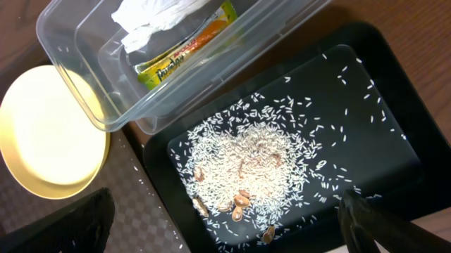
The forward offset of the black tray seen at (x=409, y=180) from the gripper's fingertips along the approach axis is 12 centimetres.
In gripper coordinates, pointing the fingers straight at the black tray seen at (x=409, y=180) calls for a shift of 19 centimetres to the right and 8 centimetres down.
